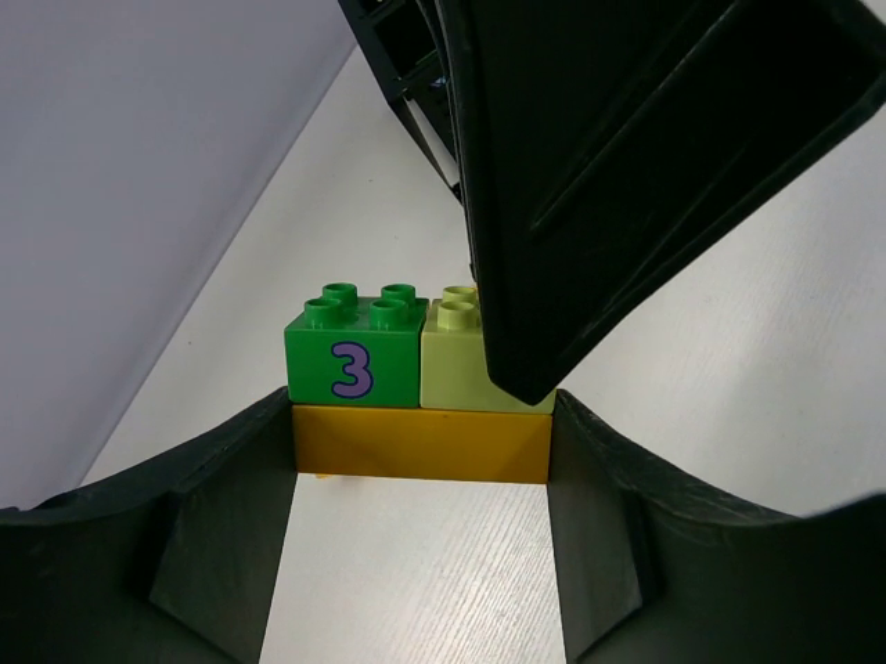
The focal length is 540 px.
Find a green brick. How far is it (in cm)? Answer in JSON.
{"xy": [352, 346], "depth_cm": 12.3}
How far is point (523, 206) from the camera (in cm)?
9.0
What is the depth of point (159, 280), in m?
0.60
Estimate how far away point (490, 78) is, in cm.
8.0
